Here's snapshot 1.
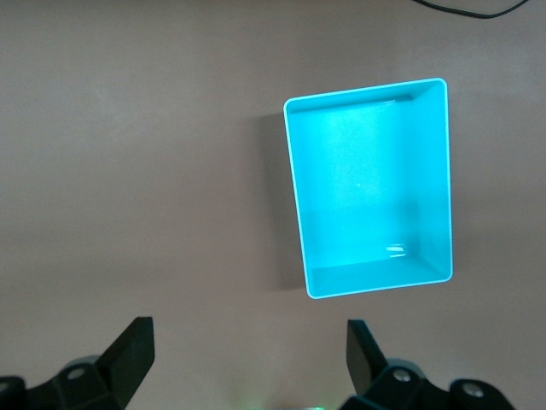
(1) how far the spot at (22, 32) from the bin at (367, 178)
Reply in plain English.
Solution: 65.0 cm or so.
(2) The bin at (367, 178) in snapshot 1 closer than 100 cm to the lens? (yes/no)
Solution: Yes
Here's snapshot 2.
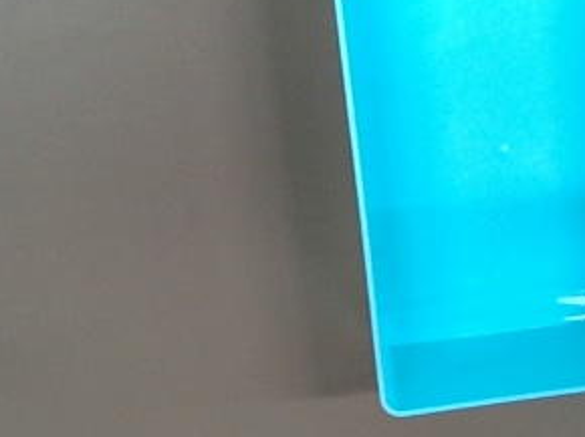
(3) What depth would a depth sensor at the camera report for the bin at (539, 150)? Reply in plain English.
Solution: That's 59.8 cm.
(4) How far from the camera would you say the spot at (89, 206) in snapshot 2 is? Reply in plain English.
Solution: That's 61.1 cm.
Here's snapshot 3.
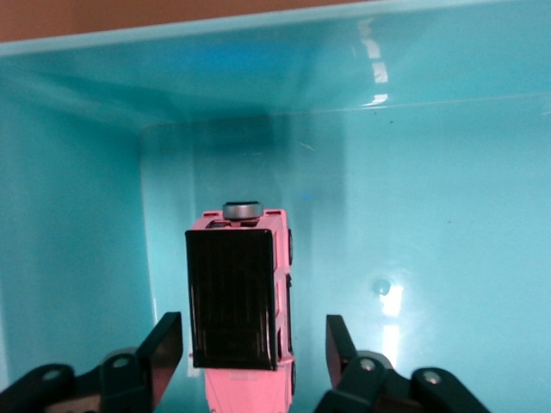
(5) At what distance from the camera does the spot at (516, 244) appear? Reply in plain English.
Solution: Approximately 19.3 cm.
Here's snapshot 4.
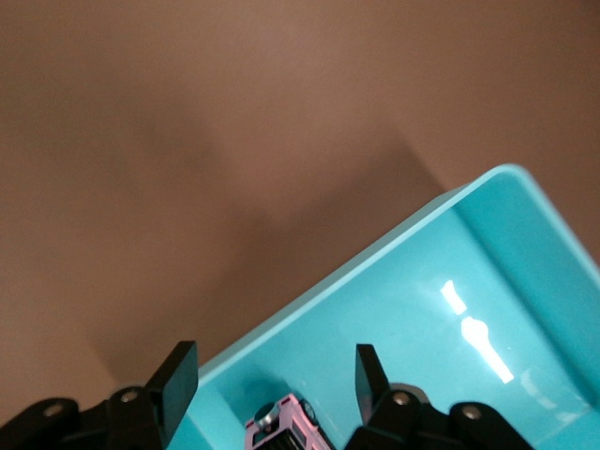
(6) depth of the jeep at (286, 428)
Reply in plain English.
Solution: The camera is 26.7 cm from the jeep at (286, 428).
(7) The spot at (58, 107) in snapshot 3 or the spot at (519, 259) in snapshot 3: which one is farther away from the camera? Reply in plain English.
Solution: The spot at (519, 259) in snapshot 3 is further away.
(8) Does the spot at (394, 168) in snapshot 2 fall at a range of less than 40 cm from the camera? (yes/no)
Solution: No
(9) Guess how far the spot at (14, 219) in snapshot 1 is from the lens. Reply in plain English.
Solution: Roughly 62.4 cm.
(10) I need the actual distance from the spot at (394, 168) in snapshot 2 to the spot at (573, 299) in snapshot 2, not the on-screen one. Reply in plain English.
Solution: Around 18.3 cm, point to point.
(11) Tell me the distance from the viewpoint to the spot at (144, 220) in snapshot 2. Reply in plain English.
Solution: That's 61.3 cm.
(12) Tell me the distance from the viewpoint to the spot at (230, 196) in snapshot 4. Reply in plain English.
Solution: Estimated at 31.4 cm.
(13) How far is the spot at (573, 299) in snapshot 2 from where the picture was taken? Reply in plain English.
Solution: 62.3 cm.
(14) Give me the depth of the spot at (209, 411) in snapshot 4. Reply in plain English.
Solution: Close to 32.2 cm.
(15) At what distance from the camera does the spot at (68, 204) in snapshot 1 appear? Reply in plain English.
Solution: Maybe 61.9 cm.
